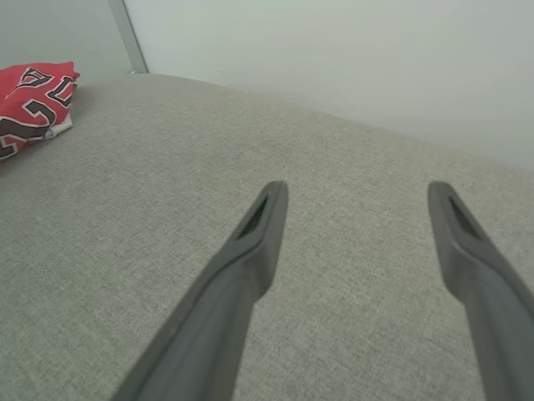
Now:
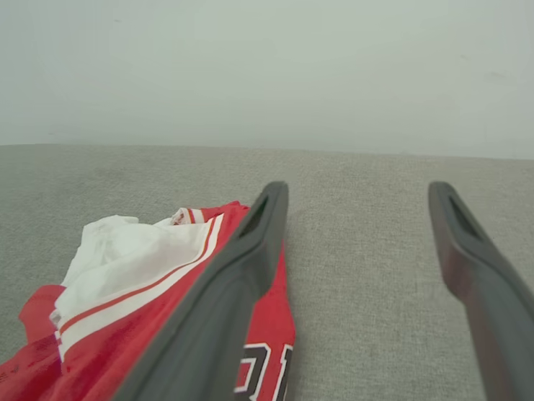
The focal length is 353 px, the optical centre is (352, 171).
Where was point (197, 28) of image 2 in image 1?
out of view
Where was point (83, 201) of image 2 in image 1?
[238, 184]
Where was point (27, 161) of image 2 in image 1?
[189, 103]
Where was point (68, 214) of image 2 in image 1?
[216, 200]
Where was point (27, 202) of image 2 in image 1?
[174, 163]
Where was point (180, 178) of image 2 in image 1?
[365, 181]
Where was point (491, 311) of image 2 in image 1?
on the gripper
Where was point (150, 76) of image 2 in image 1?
[335, 26]
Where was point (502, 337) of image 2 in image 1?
on the gripper
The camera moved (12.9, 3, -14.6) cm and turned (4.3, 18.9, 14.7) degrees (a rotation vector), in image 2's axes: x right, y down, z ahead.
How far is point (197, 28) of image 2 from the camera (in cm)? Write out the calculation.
In image 1: out of view, so can't triangulate
Depth ≈ 59.7 cm
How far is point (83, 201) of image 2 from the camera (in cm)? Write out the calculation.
In image 1: (238, 184)
Lens distortion: too large to triangulate
Depth ≈ 38.2 cm
